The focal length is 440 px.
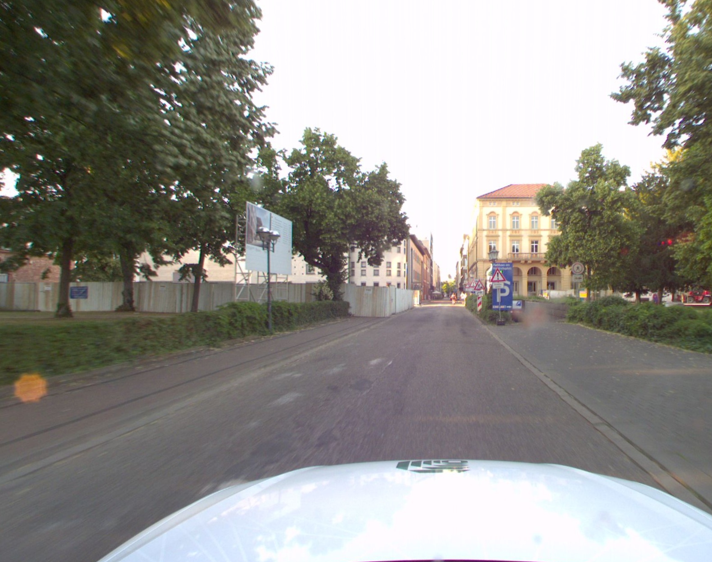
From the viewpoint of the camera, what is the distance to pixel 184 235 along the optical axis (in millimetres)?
28161

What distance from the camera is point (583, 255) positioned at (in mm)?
30964

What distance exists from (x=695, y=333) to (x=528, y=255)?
61.5 m

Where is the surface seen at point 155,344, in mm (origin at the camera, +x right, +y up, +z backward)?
(-4348, -1427, -10595)

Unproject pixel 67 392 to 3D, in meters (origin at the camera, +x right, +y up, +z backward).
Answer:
(-4.20, -1.66, -7.26)

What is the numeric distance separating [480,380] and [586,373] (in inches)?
87.8

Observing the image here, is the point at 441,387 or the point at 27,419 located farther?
the point at 441,387

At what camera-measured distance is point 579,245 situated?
31.8m

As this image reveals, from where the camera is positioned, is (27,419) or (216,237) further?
(216,237)

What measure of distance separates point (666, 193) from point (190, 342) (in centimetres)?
1668

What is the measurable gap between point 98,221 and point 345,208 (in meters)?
10.7

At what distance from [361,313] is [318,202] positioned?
8797 mm

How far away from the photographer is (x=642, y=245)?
116ft

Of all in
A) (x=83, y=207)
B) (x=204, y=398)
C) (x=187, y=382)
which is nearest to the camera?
(x=204, y=398)

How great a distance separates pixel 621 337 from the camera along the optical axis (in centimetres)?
1334

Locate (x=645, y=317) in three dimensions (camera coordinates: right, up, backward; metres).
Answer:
(9.34, -1.14, -12.73)

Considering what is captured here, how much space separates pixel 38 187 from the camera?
1931 cm

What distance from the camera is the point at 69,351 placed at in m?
8.46

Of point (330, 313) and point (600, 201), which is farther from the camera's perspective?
point (600, 201)

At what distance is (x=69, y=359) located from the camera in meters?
8.44

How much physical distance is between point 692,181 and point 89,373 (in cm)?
1874

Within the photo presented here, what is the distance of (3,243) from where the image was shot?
1720 centimetres

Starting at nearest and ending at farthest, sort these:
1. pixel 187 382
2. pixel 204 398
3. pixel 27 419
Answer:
pixel 27 419, pixel 204 398, pixel 187 382
